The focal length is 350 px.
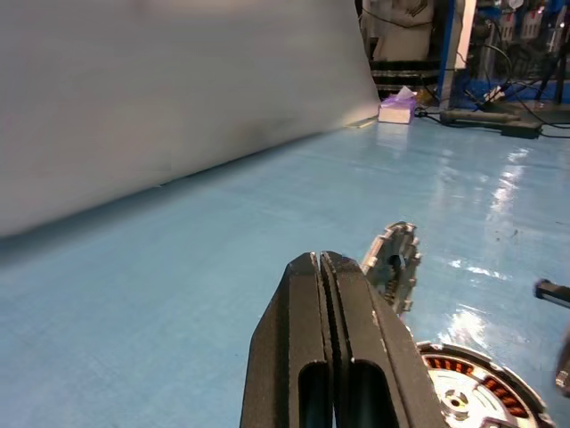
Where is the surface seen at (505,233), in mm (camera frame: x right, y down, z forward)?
(264, 20, 421)

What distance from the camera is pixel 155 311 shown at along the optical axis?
30.5 centimetres

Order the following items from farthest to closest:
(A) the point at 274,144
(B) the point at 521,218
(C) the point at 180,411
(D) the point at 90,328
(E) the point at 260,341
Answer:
(A) the point at 274,144, (B) the point at 521,218, (D) the point at 90,328, (C) the point at 180,411, (E) the point at 260,341

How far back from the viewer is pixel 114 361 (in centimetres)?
25.3

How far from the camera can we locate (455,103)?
1065 mm

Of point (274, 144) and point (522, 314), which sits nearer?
point (522, 314)

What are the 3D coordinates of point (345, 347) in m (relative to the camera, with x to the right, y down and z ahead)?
(0.011, 0.025, 0.065)

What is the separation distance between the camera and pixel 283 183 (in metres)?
0.58

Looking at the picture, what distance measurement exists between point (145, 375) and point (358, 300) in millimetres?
224

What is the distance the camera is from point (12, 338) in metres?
0.27

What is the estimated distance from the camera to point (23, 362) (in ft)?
0.82

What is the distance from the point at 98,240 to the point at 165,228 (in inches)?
3.06

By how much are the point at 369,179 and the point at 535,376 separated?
39.2 cm

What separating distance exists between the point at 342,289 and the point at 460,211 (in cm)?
45.4

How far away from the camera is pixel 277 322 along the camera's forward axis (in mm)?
72

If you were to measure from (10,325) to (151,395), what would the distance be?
15.3cm

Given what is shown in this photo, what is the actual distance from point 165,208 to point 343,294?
18.15 inches

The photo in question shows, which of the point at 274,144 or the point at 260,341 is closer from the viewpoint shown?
the point at 260,341

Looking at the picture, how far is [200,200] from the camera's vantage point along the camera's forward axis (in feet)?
1.71

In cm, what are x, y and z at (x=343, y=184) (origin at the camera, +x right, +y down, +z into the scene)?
(9.3, -5.3, 57.8)

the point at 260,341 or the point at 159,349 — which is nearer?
the point at 260,341

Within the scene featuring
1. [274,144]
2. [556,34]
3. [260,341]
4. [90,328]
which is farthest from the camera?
[556,34]

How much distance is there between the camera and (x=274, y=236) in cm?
42.7
